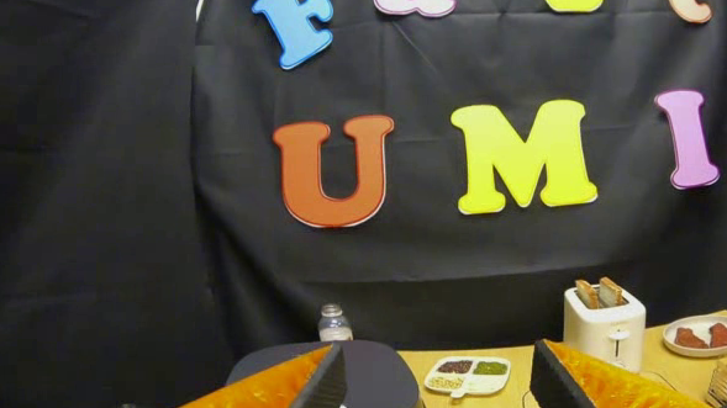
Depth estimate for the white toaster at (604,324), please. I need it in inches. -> Its depth is about 19.7 in.
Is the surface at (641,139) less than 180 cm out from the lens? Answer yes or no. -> Yes
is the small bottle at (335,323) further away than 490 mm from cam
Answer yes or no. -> Yes
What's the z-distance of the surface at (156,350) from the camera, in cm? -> Estimated at 86.4 cm.
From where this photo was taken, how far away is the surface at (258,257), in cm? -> Estimated at 104.5 cm.
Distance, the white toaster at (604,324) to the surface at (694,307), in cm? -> Straight line: 53.3 cm.
